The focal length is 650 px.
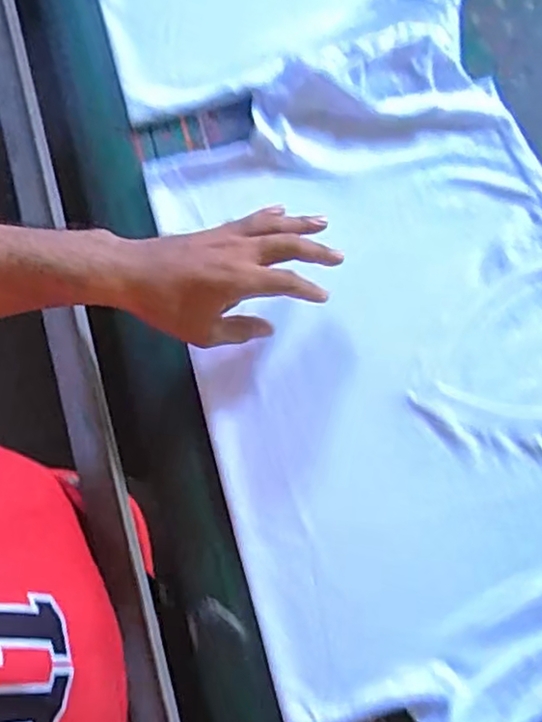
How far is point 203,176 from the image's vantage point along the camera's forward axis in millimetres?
629

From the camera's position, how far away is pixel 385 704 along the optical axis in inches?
19.06

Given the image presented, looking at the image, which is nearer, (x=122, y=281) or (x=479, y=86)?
(x=122, y=281)

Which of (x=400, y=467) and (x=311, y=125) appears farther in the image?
(x=311, y=125)

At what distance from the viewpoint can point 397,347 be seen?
57.6cm

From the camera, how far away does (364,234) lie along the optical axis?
0.612 metres

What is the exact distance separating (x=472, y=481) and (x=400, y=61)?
1.316 feet

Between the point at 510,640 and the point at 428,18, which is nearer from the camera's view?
the point at 510,640

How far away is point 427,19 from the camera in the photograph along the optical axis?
0.667 metres

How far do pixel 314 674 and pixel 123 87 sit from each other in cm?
55.5

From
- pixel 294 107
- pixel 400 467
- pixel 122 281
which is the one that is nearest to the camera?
pixel 122 281

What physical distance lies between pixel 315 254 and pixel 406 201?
13.0cm

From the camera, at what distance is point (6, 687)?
301mm

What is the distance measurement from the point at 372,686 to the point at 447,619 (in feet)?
0.268

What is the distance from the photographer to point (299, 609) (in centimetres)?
51.6

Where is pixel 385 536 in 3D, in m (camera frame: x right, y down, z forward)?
(0.097, 0.150, 0.534)

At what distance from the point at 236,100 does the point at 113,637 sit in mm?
491

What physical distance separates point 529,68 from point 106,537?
0.619 metres

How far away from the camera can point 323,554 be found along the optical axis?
1.739 feet

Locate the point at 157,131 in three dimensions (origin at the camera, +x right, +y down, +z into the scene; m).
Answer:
(-0.108, -0.216, 0.651)

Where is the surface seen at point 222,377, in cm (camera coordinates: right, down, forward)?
(-4.2, 1.6, 56.2)

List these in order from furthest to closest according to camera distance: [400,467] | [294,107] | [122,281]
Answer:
[294,107] → [400,467] → [122,281]

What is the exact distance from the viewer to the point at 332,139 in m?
0.638
